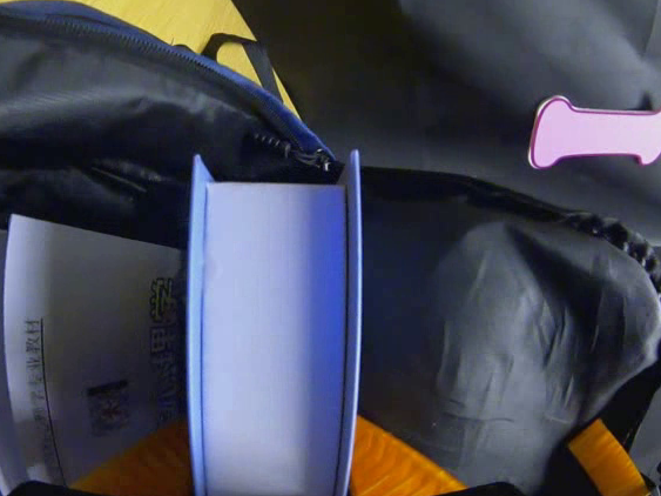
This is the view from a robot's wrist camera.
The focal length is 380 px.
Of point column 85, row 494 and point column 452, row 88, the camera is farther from point column 452, row 88.
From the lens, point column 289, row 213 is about 9.3 centimeters away.
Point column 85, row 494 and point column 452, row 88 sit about 51.4 centimeters from each other.
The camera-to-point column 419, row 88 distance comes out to 43.0 centimeters.
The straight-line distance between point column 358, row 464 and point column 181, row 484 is 5.1 centimeters.
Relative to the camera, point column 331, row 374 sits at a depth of 8.8 centimeters.
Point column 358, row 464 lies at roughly 9.4 centimeters from the camera.
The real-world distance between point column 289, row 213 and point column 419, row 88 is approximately 42.2 centimeters.
